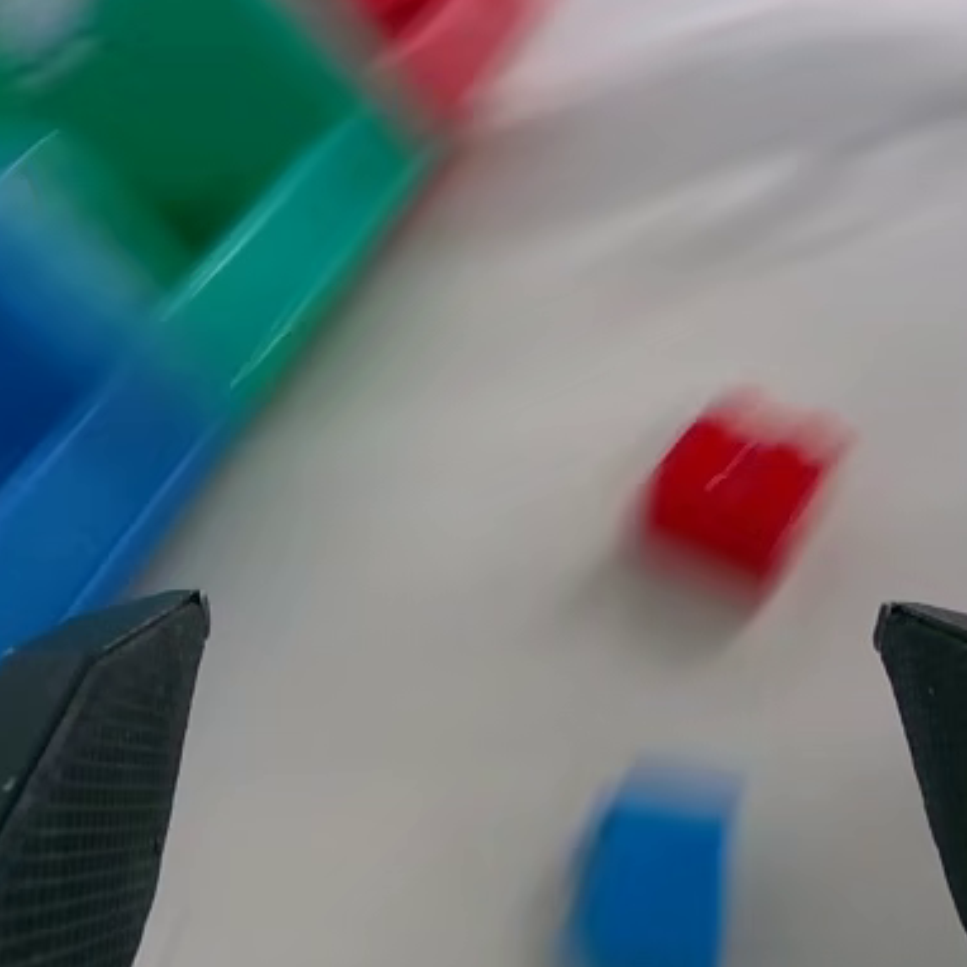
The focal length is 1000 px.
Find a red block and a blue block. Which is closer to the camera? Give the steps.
Red block: at (735, 487), depth ~ 21.4 cm
Blue block: at (651, 899), depth ~ 15.8 cm
Depths: 15.8 < 21.4
Closer: blue block
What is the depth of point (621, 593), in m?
0.22
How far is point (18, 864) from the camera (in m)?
0.06
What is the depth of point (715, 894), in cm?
15.6
